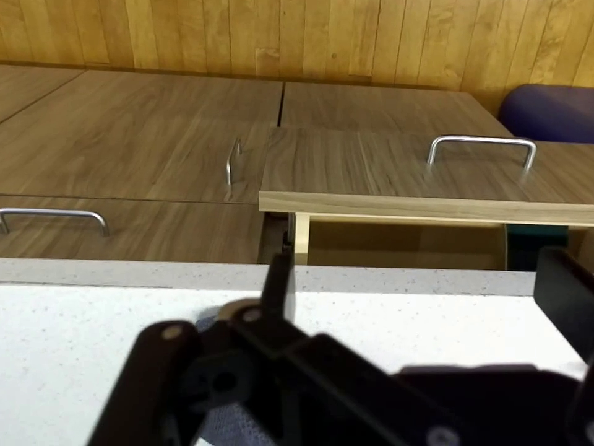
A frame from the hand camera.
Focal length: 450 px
Query: Compute the norm of the vector from the point at (369,86) to the point at (93,267). Report lengths in cm. Reply in plain English.
Result: I'd say 91.7 cm.
Query: Compute the norm of the vector from the point at (149,134) to the point at (258,116). Report lengths in cm. Reply in plain English.
Result: I'd say 20.3 cm.
Query: Compute the norm of the vector from the point at (372,336) to the point at (163,219). Report lengths in cm. Reply in plain English.
Result: I'd say 28.0 cm.
Query: The point at (271,244) closer than 30 cm to the lens? (yes/no)
Result: No.
Query: Is the point at (258,116) farther from the camera than the point at (163,219), or is it the other way around? Reply in plain English.
Result: Looks like the point at (258,116).
Query: Which is nearer in depth, the point at (372,336) or the point at (369,86)? Reply in plain English.
Result: Looks like the point at (372,336).
Query: From the camera's point of view, is the point at (149,134) or the point at (93,267) farther away? Reply in plain English.
Result: The point at (149,134), I'd say.
